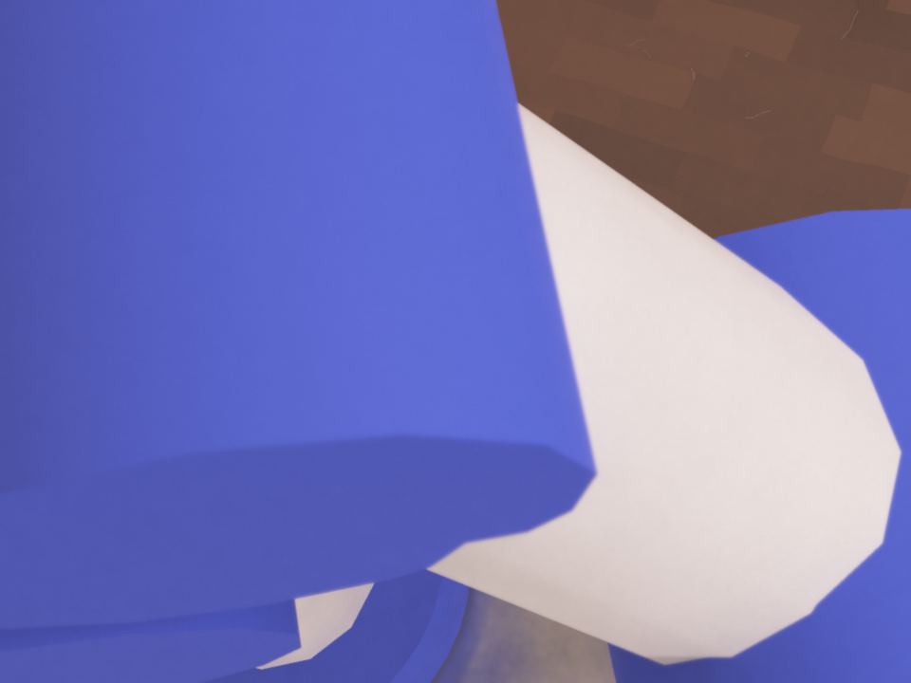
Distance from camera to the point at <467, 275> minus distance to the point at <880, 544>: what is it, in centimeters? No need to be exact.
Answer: -7 centimeters
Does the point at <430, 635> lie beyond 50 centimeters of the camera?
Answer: no
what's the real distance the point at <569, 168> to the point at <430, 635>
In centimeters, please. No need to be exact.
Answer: 24 centimeters
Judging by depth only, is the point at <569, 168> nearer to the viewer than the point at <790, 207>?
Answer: yes
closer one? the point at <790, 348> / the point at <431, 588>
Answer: the point at <790, 348>
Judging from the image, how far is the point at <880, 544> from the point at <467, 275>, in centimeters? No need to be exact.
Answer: 10 centimeters
